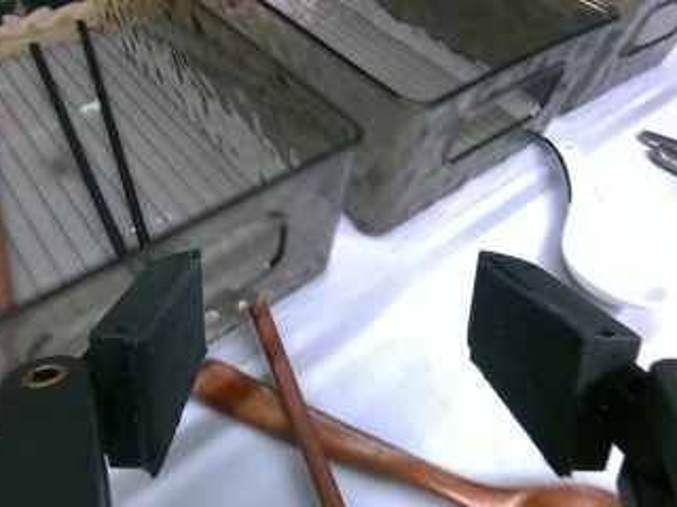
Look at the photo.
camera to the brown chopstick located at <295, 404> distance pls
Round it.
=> About 16 centimeters
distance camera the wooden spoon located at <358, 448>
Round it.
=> About 16 centimeters
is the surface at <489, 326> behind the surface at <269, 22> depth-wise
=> No
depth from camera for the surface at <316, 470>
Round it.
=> About 15 centimeters
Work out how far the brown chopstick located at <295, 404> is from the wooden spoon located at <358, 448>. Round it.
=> About 3 centimeters
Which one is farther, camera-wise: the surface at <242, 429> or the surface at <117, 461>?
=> The surface at <242, 429>
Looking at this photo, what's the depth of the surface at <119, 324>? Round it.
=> About 7 centimeters
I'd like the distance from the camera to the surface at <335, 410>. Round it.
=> About 17 centimeters
